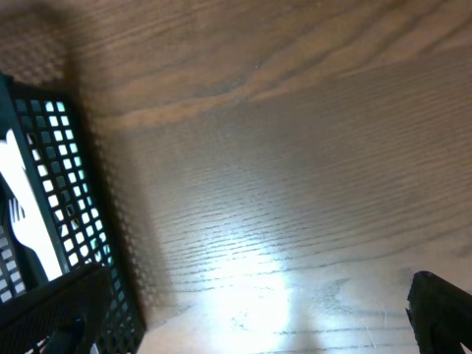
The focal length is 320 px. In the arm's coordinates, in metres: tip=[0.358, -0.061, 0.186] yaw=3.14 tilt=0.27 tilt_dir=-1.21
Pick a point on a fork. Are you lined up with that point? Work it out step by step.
Fork: pixel (30, 235)
Spot straight below the gripper: (279, 176)
Offset right in the picture ≈ -0.247 m
Offset up in the picture ≈ -0.064 m
Picture right, in the arm's axes = (cos(yaw), sin(yaw)) = (cos(3.14), sin(3.14)) = (-1.000, 0.002)
Picture up, in the arm's axes = (-sin(yaw), cos(yaw)) = (-0.002, -1.000)
Move = offset right × picture right + offset up × picture up = -0.247 × (-1.000, 0.002) + (-0.064) × (-0.002, -1.000) = (0.247, 0.064) m
Target = tip + move = (0.358, -0.061) + (0.247, 0.064) = (0.605, 0.003) m
Distance to move = √(0.247² + 0.064²) = 0.255 m
Lined up (within 0.02 m)? 0.255 ≥ 0.02, so no
